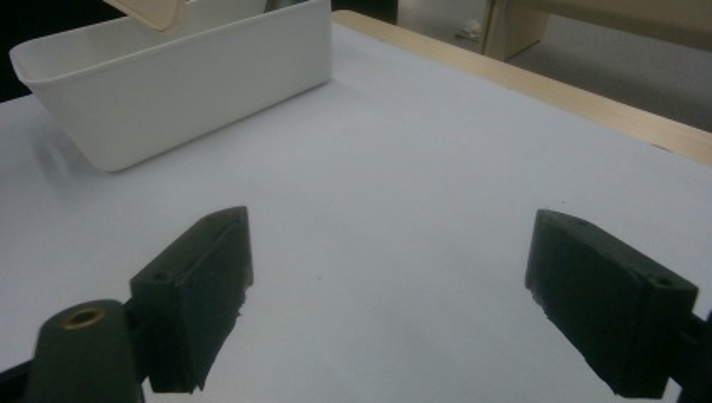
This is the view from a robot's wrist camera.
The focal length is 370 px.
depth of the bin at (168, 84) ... 0.310 m
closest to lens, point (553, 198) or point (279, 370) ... point (279, 370)
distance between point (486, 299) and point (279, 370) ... 0.129 m
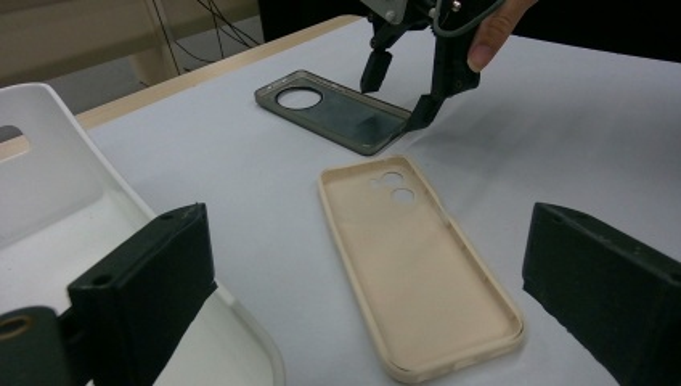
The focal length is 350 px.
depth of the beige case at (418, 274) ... 0.224 m
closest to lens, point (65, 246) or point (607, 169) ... point (65, 246)
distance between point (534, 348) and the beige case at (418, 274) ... 0.073 m
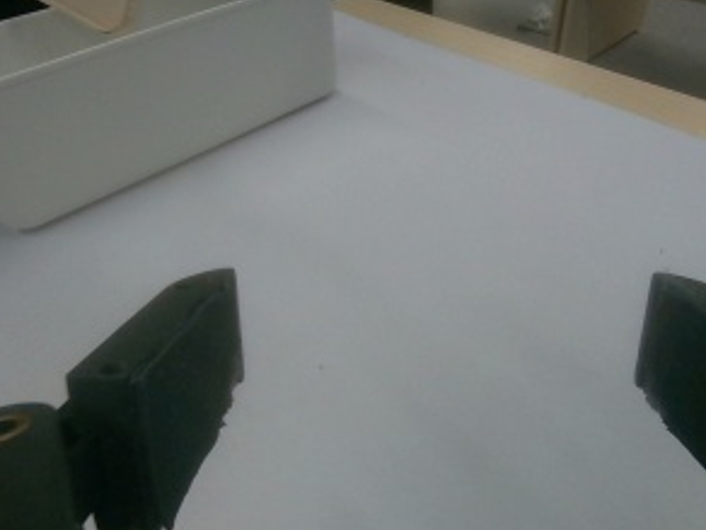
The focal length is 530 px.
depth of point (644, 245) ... 0.278 m
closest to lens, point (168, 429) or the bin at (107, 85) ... point (168, 429)
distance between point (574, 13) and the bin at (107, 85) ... 1.807 m
